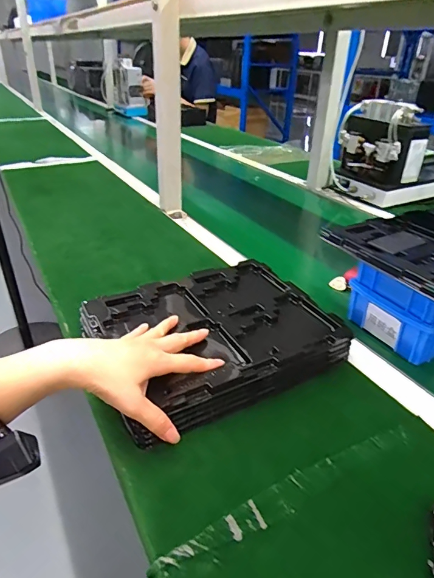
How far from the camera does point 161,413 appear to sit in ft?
1.22

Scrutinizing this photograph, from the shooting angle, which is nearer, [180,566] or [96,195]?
[180,566]

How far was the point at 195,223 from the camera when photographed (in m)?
0.93

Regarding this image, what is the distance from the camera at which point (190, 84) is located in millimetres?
2417

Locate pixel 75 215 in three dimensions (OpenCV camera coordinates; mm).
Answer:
(-321, -166, 926)

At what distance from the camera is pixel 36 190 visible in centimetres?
106.1

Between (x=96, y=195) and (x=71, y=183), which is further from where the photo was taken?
(x=71, y=183)

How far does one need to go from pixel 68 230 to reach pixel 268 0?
0.56m

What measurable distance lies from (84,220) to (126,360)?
24.25 inches

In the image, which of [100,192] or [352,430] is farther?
[100,192]

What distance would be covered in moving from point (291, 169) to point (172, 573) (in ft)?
4.48

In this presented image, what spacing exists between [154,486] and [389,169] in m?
0.95

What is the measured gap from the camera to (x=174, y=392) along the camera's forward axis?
40.0 cm

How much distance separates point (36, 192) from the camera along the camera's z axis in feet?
3.42

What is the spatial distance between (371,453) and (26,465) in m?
0.31

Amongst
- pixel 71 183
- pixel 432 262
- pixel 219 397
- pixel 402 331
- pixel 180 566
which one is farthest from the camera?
pixel 71 183

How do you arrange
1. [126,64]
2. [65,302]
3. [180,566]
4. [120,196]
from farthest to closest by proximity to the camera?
[126,64] > [120,196] > [65,302] > [180,566]

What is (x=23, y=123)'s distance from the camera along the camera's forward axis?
1.84m

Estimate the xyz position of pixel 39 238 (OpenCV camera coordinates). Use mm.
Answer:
(-356, -101, 822)

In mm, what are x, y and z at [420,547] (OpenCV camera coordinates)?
(158, 201, 317)

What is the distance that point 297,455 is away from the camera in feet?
1.28

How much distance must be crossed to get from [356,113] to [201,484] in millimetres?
1011

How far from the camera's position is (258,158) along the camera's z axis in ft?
4.85
